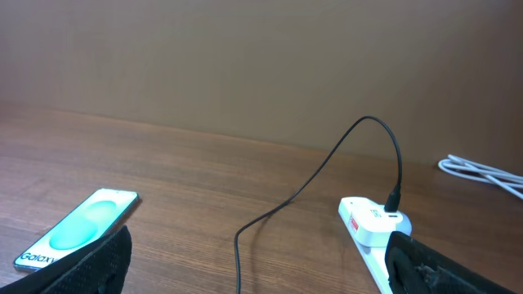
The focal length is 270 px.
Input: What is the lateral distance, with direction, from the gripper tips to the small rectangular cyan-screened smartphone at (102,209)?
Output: Left 217 mm
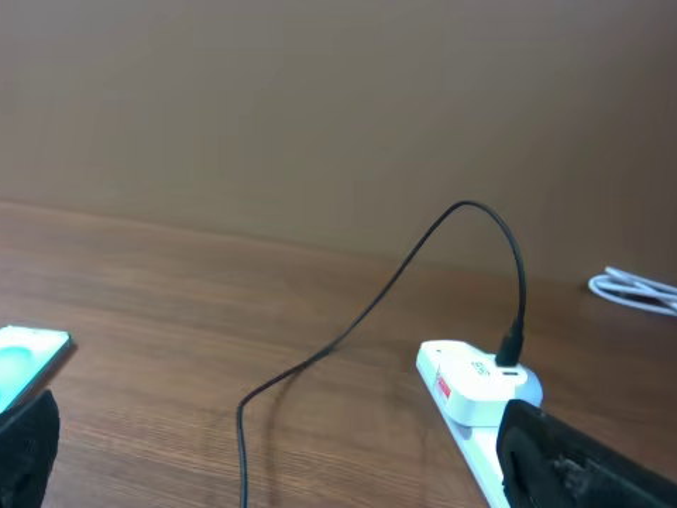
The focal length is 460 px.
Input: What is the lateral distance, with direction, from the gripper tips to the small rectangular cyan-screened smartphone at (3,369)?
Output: Left 217 mm
